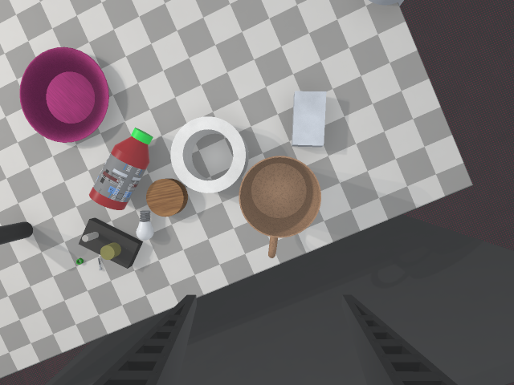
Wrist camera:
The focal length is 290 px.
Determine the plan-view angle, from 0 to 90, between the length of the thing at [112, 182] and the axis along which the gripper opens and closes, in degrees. 59
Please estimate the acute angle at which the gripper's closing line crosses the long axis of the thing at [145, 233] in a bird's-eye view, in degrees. 88
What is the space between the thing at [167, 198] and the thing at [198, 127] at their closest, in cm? 1.4
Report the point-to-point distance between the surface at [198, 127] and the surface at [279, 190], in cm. 15.9
